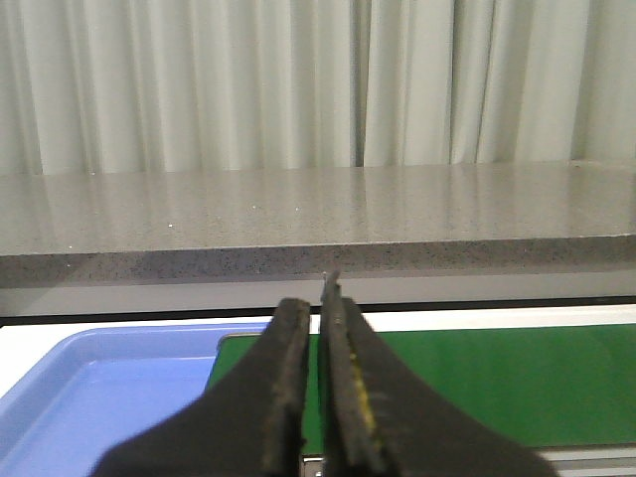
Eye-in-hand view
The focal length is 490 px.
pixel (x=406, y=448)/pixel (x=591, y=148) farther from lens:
Pixel (x=591, y=148).
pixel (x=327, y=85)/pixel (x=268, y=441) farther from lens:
Pixel (x=327, y=85).
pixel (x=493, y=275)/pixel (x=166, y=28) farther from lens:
Pixel (x=166, y=28).
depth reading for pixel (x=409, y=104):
115 cm.
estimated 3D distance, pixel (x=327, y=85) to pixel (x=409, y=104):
20 cm.
